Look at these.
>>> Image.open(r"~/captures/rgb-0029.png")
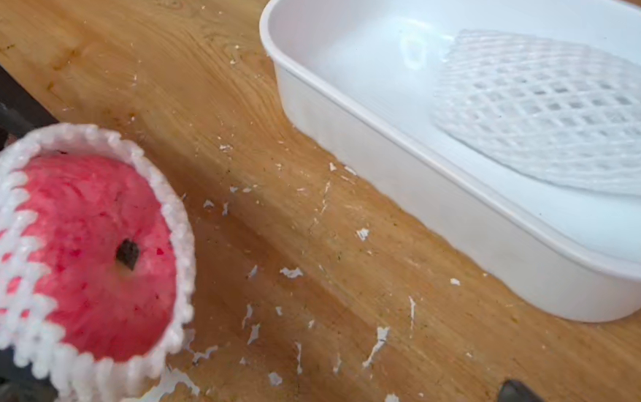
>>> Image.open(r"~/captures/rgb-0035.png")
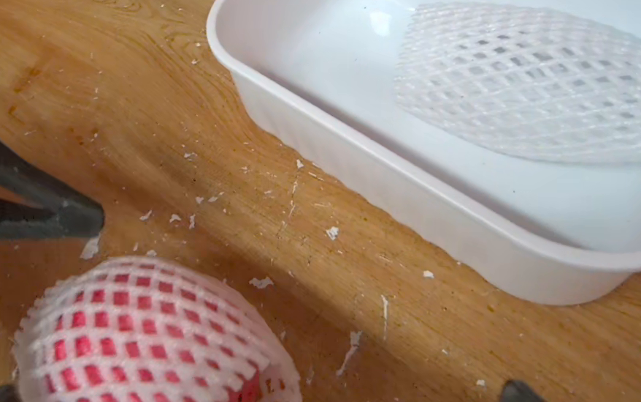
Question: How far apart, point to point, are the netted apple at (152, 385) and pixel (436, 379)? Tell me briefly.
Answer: Straight-line distance, the netted apple at (152, 385) to pixel (436, 379): 14.3 centimetres.

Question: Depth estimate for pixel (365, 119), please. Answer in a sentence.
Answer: The image puts pixel (365, 119) at a depth of 30.8 centimetres.

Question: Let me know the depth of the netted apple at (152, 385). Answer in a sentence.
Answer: The distance from the camera to the netted apple at (152, 385) is 12.4 centimetres.

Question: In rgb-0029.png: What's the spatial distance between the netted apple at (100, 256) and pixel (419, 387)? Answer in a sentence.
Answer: The netted apple at (100, 256) and pixel (419, 387) sit about 15.9 centimetres from each other.

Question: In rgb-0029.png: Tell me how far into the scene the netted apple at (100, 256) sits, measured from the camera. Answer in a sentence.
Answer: Along the camera's viewing axis, the netted apple at (100, 256) is 13.5 centimetres out.

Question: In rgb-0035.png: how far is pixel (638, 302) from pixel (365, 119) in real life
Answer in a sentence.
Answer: The real-world distance between pixel (365, 119) and pixel (638, 302) is approximately 15.6 centimetres.

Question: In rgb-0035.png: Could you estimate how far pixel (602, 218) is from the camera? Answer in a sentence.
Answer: The image puts pixel (602, 218) at a depth of 26.4 centimetres.

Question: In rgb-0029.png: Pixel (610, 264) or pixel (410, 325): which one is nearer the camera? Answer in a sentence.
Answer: Looking at pixel (610, 264) and pixel (410, 325), the camera sits closer to pixel (610, 264).

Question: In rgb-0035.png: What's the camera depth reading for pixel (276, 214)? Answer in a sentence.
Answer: In camera coordinates, pixel (276, 214) has a depth of 27.9 centimetres.

